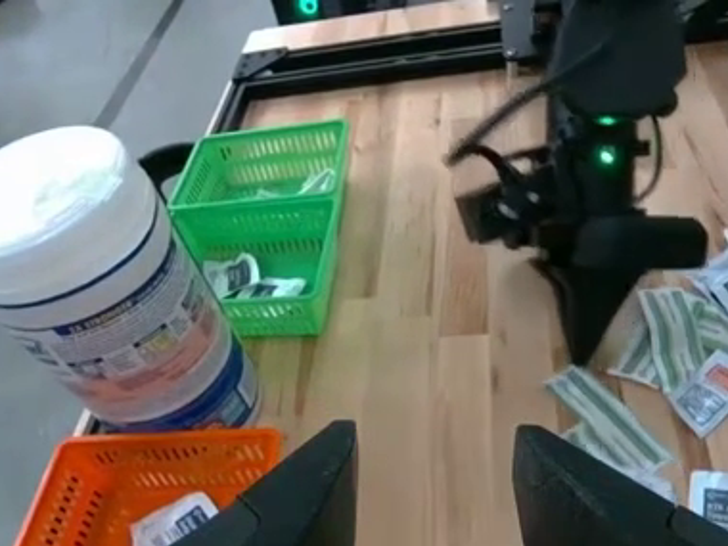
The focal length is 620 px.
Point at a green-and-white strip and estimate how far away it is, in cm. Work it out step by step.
Pixel: (619, 433)
Edge pixels: (558, 374), (649, 469)
Size in the image = sqrt((649 - 558)^2 + (469 - 374)^2) = 132 px
True size ≈ 8.8 cm
Distance from the camera = focal length * true size / size in the image = 620 * 8.8 / 132 = 41.3 cm
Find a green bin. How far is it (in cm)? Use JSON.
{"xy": [253, 163], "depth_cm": 64.0}
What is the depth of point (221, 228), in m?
0.562
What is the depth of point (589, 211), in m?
0.385
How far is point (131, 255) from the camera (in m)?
0.318
